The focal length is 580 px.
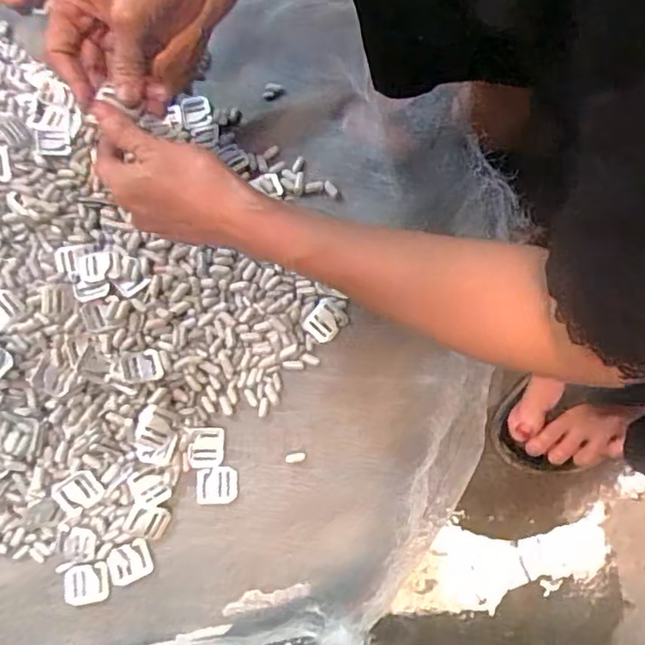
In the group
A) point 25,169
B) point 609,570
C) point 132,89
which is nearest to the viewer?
point 132,89

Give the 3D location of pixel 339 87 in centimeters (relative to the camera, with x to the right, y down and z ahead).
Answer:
(1.7, -23.4, 58.1)

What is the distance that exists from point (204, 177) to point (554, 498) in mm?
385

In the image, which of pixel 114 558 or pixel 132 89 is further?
pixel 114 558

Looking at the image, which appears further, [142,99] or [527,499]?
[527,499]

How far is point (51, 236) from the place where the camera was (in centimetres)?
54.1

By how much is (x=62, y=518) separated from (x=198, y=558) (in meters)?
0.12

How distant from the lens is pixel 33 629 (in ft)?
1.56

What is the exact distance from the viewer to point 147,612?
1.568ft

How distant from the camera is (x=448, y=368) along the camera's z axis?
49.9 cm

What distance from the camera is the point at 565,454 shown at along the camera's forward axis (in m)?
0.49

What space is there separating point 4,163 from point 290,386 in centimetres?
33.6

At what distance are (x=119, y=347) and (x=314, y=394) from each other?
176mm

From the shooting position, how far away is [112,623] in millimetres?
478

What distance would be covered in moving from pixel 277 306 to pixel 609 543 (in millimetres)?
346

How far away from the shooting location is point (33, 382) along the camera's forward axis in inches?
19.59

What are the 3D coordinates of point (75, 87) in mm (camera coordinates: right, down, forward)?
(-159, -152, 377)

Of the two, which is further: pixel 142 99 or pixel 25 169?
pixel 25 169

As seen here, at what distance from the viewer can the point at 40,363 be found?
0.51 m

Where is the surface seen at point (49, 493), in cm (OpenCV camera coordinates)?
(-22.6, 14.1, 48.1)

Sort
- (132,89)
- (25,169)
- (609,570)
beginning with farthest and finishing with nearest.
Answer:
(25,169)
(609,570)
(132,89)

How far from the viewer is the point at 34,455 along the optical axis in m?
0.48

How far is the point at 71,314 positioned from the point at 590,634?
509mm
